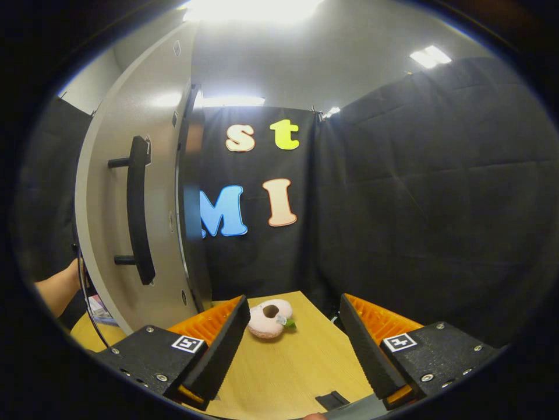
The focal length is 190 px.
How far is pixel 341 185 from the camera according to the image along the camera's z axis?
0.90 m

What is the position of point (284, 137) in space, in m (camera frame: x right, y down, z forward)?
(0.024, -0.512, 1.083)

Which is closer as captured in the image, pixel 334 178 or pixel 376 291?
pixel 376 291

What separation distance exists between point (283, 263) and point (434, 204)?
79.9 cm

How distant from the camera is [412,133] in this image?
52.6 cm

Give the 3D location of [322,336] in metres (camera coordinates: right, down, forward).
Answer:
(0.146, 0.520, 0.511)

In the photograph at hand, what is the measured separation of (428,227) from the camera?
0.49m

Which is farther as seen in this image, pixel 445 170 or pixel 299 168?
pixel 299 168

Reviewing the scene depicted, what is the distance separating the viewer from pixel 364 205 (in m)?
0.77

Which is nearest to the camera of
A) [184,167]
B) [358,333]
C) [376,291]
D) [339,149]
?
[358,333]

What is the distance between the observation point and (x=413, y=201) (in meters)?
0.55

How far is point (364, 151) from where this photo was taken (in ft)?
2.54

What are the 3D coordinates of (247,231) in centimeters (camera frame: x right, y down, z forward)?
(-16.7, 12.9, 95.4)

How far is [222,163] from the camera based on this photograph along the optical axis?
3.182 ft

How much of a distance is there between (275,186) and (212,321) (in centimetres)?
94.6

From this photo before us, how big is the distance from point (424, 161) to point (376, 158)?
0.24 meters

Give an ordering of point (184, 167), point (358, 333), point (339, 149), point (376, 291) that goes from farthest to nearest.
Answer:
point (339, 149) → point (376, 291) → point (184, 167) → point (358, 333)

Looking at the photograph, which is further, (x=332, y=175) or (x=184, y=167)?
(x=332, y=175)

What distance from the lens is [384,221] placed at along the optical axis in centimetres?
66.9

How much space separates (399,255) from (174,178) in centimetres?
79.0

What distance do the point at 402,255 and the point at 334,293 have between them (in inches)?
19.08

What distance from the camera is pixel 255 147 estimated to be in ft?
3.39

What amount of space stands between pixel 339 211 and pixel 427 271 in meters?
0.54
